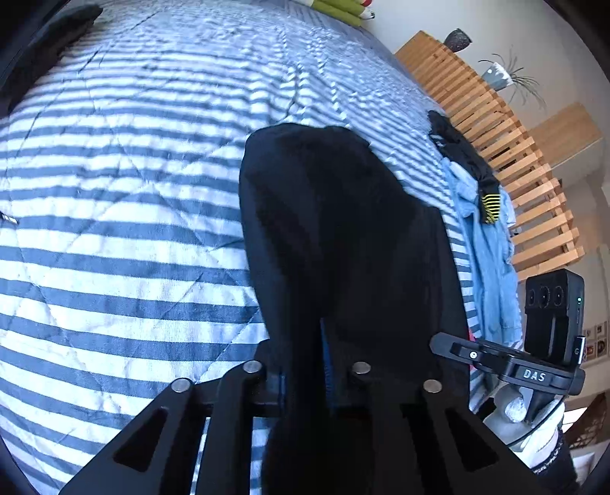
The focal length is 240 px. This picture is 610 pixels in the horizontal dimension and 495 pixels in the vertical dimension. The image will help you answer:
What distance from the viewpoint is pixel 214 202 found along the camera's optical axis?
157 millimetres

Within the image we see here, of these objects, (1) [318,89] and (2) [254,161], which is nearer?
(2) [254,161]

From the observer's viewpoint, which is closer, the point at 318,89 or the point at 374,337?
the point at 374,337

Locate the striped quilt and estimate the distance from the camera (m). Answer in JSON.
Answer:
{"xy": [114, 227], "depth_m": 0.117}

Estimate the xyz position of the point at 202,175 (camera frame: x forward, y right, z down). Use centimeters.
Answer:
(15.8, -7.7, -6.4)

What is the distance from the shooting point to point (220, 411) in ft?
0.183

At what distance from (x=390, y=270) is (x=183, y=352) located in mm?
167

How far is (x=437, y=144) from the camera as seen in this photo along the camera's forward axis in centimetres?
41.5

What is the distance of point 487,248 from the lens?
1.166ft

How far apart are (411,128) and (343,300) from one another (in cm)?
40.3

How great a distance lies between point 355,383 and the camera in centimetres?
7.3

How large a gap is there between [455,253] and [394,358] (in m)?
0.230

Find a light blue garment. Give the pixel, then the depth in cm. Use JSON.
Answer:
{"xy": [483, 248], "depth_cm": 34.3}

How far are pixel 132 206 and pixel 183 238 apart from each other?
0.046 meters

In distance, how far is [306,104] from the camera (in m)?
0.240

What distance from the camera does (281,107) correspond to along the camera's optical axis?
0.219 m

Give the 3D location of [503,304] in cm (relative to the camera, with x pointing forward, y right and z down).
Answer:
(35.8, 41.2, 8.8)

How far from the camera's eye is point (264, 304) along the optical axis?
12.7cm

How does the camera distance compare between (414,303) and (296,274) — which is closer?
(296,274)
